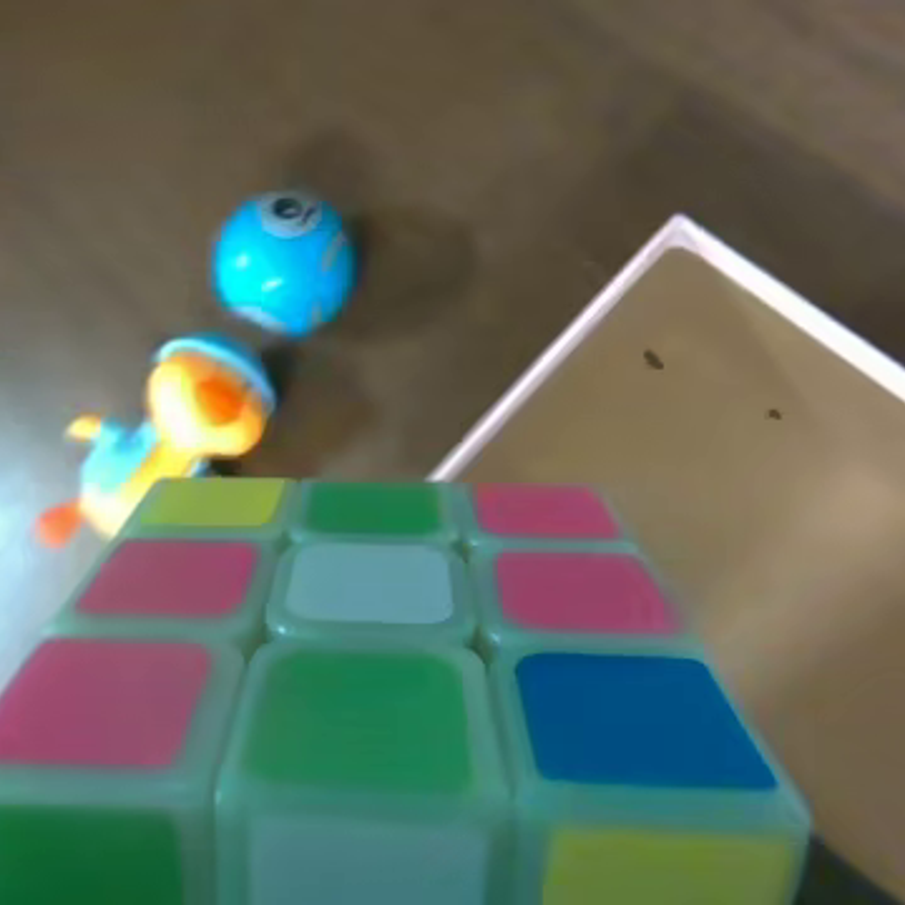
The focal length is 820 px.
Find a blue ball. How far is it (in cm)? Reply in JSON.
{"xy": [282, 252], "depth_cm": 33.2}
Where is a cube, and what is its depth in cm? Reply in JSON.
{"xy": [76, 783], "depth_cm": 5.7}
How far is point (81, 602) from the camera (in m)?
0.078
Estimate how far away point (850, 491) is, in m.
0.293
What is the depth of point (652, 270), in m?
0.242
